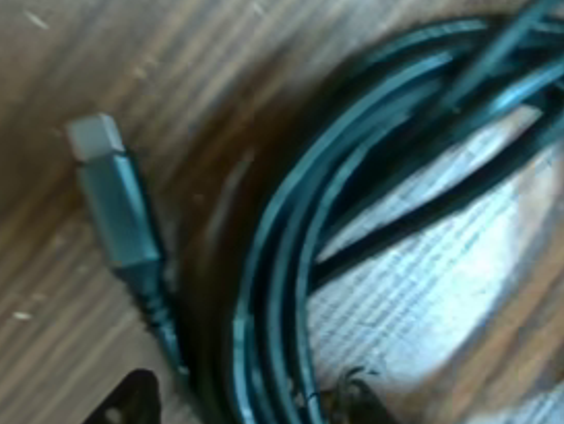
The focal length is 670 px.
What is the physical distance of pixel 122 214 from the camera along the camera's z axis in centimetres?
11.7

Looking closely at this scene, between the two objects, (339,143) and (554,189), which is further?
(554,189)

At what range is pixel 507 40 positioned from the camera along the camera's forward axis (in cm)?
11.7

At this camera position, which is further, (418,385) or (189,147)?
(418,385)

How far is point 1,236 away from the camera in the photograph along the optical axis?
0.124 metres

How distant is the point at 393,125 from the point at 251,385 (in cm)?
5.3

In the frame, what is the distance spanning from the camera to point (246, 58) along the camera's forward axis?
12.1cm

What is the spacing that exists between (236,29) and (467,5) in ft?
0.142

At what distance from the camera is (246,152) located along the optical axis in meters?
0.127

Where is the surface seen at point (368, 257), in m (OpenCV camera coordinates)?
(0.017, 0.009, 0.136)

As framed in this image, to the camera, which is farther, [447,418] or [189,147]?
[447,418]

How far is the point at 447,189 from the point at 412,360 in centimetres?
4.0

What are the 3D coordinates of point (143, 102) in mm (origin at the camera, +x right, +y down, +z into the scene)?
(-25, -20, 120)

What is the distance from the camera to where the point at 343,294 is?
14.0cm

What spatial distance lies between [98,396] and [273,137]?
65 millimetres

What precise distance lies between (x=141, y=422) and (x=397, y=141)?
67 millimetres

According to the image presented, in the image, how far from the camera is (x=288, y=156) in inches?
4.65

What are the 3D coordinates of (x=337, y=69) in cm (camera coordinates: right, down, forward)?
(1.0, -2.7, 12.4)

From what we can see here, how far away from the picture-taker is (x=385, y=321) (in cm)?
14.4

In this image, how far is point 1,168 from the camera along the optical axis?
120 mm

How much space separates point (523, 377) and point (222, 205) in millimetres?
80
